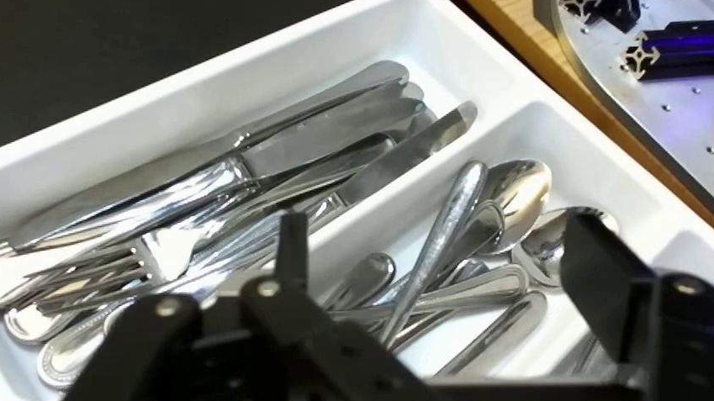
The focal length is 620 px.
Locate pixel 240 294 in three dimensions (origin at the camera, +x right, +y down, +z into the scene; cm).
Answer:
(-2.3, 1.8, 12.0)

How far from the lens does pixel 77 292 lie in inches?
9.31

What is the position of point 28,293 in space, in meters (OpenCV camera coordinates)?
(-0.126, 0.036, 0.231)

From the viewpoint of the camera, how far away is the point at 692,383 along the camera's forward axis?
8.9 cm

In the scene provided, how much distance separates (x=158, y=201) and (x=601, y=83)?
1.032 ft

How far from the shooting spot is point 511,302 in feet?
0.96

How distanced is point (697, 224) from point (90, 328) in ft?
0.89

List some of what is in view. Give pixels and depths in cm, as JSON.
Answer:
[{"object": "knives", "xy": [332, 134], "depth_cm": 30.7}, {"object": "slanted spoon", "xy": [431, 252], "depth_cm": 29.4}, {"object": "white tray", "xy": [257, 70], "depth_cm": 29.0}]

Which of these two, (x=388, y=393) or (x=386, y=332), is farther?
(x=386, y=332)

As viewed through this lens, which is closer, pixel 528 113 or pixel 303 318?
pixel 303 318

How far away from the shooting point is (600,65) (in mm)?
441

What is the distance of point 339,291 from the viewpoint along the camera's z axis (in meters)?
0.27

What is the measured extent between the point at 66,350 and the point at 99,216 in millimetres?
56

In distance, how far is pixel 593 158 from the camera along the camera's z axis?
315 millimetres

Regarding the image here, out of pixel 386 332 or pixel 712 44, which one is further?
pixel 712 44

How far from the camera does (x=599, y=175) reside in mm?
316

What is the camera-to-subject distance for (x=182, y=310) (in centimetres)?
11.2

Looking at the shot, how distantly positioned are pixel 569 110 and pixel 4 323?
0.897ft
